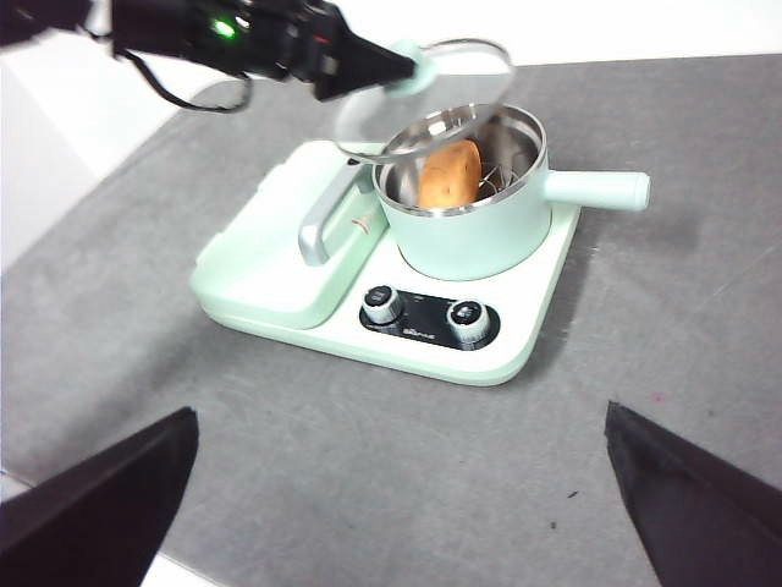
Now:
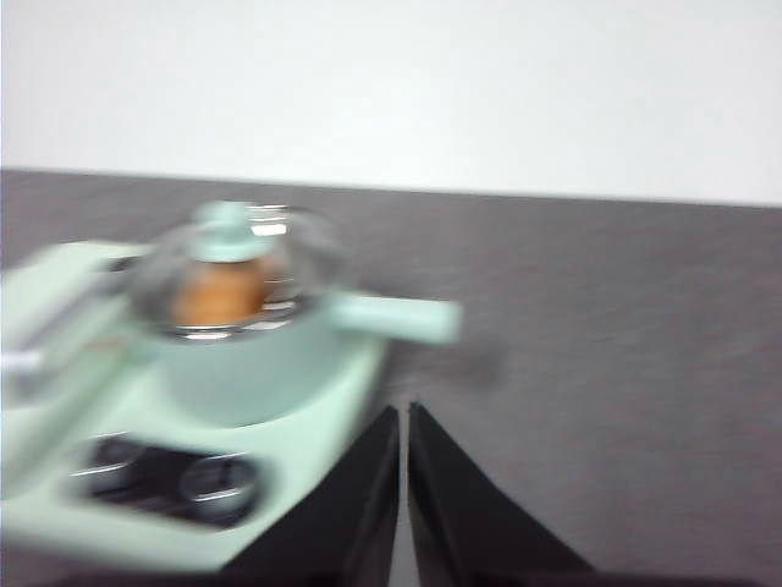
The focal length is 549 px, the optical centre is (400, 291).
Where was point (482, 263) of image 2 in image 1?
[678, 131]
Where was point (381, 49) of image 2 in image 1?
out of view
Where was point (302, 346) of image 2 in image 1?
[515, 217]
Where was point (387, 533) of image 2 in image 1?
on the gripper
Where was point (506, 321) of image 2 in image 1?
[702, 187]
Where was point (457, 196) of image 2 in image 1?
[654, 61]
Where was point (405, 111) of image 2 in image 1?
out of view
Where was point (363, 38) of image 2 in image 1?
out of view
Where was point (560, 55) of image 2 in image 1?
out of view
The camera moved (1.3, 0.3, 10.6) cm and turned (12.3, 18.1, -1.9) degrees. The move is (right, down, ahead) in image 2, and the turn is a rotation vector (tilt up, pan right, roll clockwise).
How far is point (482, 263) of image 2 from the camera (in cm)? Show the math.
In image 1: (678, 131)
Lens distortion: small
With the camera's turn undone = (678, 131) rotated by (-12.3, -18.1, 1.9) degrees = (481, 268)
Shift in y = 268 - 263 = 5 px, too small to triangulate
Estimated depth ≈ 64.1 cm
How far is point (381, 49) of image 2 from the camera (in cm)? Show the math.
In image 1: out of view, so can't triangulate
Estimated depth ≈ 69.8 cm
